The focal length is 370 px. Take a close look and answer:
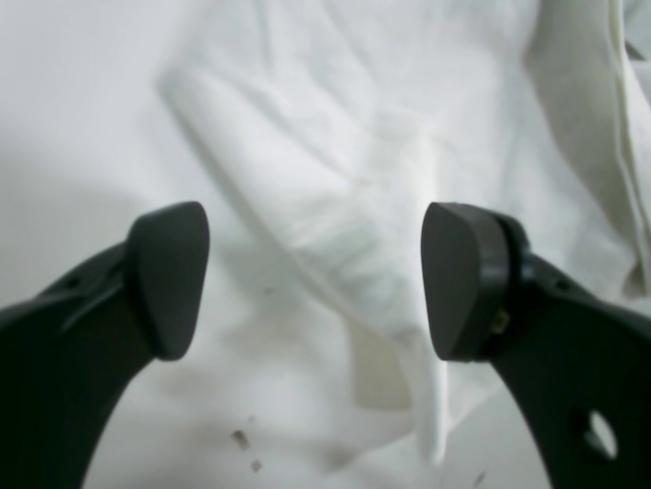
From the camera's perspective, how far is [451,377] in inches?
7.34

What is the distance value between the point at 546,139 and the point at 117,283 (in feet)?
0.683

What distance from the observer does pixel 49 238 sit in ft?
0.646

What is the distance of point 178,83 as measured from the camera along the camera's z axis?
0.196 meters

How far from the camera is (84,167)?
198 mm

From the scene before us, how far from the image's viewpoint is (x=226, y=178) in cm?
19.6

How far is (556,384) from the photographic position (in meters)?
0.068

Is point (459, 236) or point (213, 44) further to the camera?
point (213, 44)

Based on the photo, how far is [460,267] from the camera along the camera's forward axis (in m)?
0.083

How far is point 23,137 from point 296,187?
153 mm

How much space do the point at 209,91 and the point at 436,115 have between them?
119 millimetres

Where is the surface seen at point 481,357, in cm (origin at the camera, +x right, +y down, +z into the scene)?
(3.6, 2.6, 8.5)

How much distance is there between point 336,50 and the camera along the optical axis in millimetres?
188

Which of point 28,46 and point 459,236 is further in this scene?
point 28,46

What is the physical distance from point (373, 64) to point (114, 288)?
16.8cm

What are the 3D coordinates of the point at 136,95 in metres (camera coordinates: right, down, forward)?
(-0.101, -0.080, 0.198)

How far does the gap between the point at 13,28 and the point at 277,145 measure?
0.528 feet

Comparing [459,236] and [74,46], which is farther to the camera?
[74,46]

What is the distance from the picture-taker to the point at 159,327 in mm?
82

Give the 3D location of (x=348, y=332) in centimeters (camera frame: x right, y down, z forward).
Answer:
(1.2, 4.5, 19.0)

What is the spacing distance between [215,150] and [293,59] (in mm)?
61
